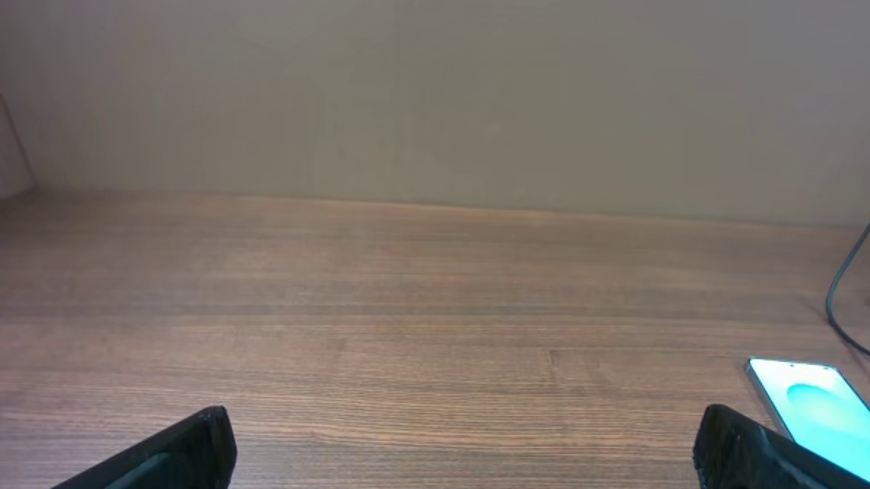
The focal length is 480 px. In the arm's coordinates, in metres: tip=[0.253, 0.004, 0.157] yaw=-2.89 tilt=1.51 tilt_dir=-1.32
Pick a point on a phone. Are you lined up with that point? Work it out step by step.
Phone: pixel (825, 418)
Spot straight below the gripper: below the picture
Gap right in the picture: about 0.264 m
Gap up in the picture: about 0.169 m
Picture right, in the arm's axes = (cos(yaw), sin(yaw)) = (cos(-2.89), sin(-2.89)) = (-0.969, -0.249)
Picture up, in the arm's axes = (-sin(yaw), cos(yaw)) = (0.249, -0.969)
Move = gap right * picture right + gap up * picture up = 0.264 * (-0.969, -0.249) + 0.169 * (0.249, -0.969) = (-0.214, -0.229) m
Goal = tip + move = (0.253, 0.004) + (-0.214, -0.229) = (0.039, -0.225) m
Length of the move = sqrt((-0.214)^2 + (-0.229)^2) = 0.313 m
Lined up (within 0.02 m)? 0.313 >= 0.02, so no
